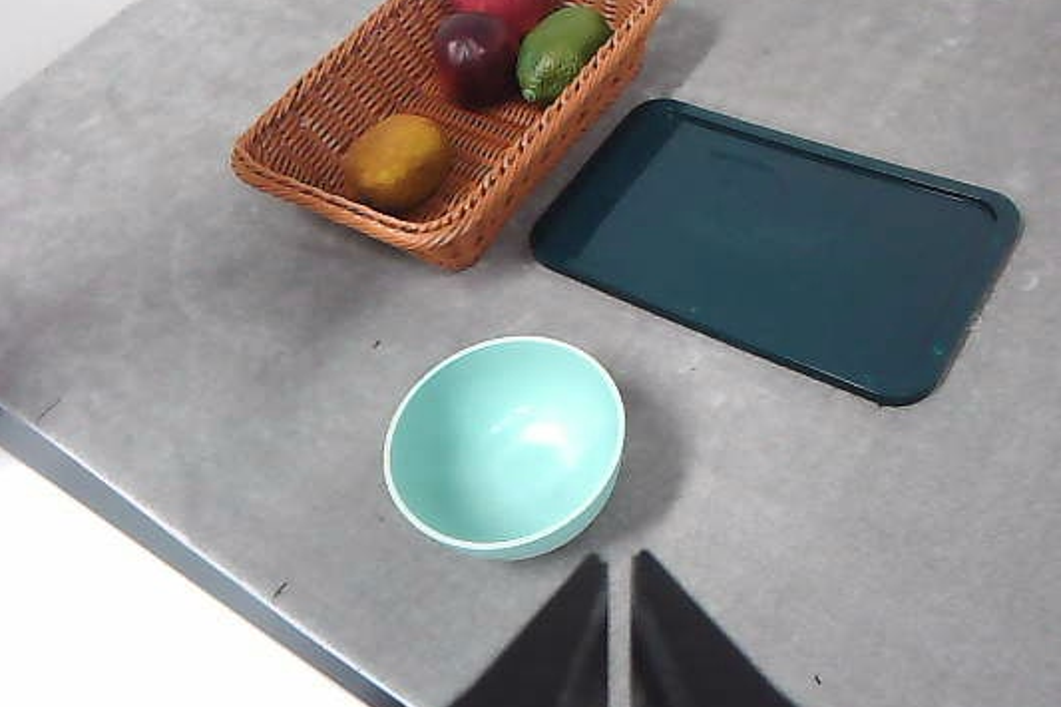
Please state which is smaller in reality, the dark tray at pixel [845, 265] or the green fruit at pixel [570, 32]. The green fruit
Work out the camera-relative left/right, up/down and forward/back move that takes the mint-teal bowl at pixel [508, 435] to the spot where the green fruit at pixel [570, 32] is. Right: 1 inch, then up: 10 inches, then forward: 5 inches
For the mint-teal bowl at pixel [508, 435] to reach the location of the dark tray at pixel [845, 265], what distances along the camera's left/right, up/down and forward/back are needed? Right: 8 inches, then up: 4 inches, then forward: 2 inches
